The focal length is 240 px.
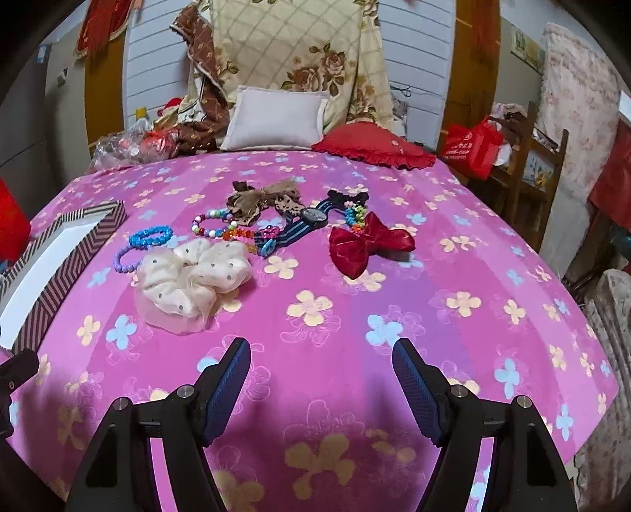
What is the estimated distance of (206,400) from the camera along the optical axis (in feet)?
0.23

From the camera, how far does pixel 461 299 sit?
242 millimetres

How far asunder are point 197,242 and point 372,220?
0.696 ft

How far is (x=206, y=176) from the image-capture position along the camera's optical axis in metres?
0.49

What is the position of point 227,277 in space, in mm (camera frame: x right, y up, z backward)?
(-78, 2, -199)

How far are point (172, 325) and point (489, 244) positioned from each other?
1.567ft

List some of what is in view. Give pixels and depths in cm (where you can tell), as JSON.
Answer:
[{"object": "multicolour bead bracelet", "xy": [213, 227]}, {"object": "cream dotted scrunchie", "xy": [193, 276], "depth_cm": 18.4}, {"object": "brown bow", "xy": [264, 201], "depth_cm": 35.5}, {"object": "striped-band watch", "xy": [314, 216]}, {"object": "red bow", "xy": [369, 242], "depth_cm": 27.9}]

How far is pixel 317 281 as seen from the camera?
0.818ft

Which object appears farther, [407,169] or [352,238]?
[407,169]

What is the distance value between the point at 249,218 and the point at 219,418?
29.7 cm

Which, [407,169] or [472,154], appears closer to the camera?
[407,169]

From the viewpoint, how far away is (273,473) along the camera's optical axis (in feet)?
0.37

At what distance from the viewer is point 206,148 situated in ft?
2.65

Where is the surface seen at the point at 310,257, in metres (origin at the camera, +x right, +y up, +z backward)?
(-0.008, 0.025, -0.277)

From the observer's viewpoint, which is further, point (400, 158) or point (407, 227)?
point (400, 158)

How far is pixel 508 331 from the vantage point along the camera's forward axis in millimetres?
208

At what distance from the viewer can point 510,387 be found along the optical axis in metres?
0.16

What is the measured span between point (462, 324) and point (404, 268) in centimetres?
9.7
